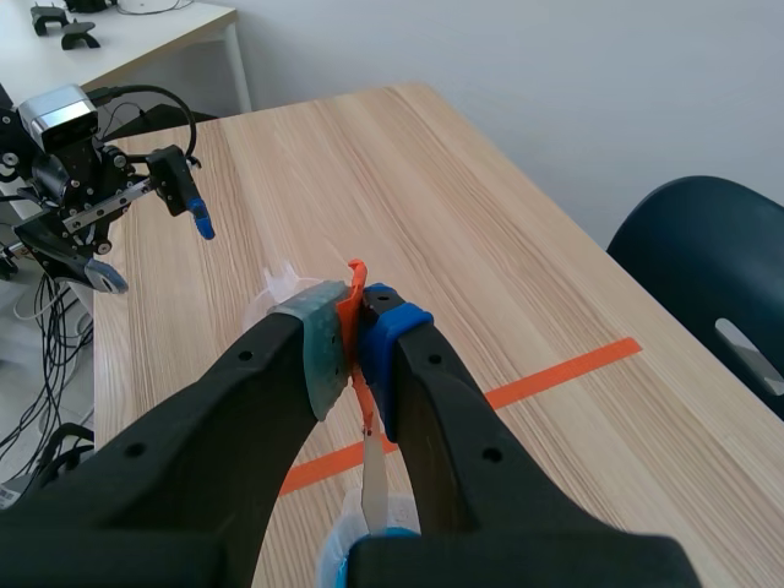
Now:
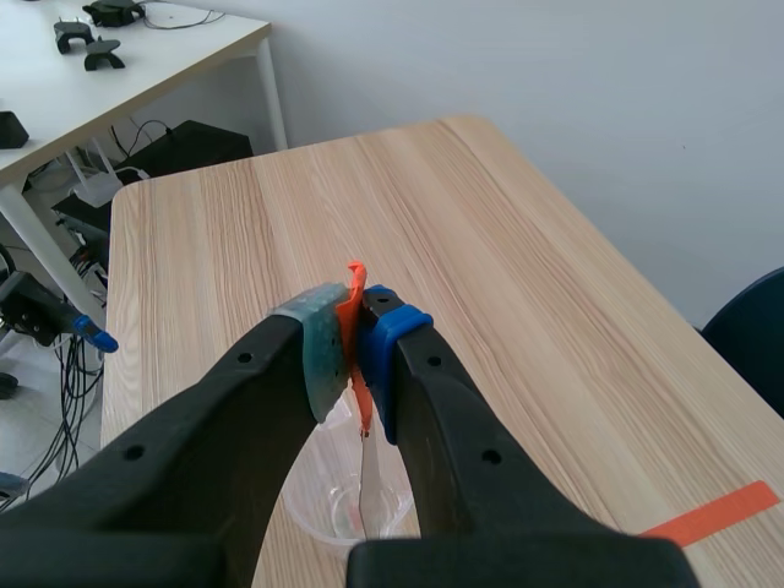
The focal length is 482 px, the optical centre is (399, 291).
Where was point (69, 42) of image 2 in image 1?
[45, 25]
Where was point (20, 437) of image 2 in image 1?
[3, 406]
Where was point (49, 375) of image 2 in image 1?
[31, 350]
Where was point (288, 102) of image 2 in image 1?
[255, 84]
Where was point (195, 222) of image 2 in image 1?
hidden
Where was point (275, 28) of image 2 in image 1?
[240, 15]
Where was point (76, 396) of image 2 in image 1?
[57, 363]
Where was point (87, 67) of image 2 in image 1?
[64, 47]
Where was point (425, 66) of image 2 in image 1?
[378, 45]
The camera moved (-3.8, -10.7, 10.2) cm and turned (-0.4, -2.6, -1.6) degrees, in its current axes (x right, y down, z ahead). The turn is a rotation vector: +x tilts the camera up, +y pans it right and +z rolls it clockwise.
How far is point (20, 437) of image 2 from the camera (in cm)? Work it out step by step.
Match in image 1: (3, 406)
Lens distortion: too large to triangulate
Estimated depth ≈ 120.9 cm
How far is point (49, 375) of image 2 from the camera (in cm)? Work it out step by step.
Match in image 1: (31, 350)
Lens distortion: too large to triangulate
Estimated depth ≈ 132.9 cm
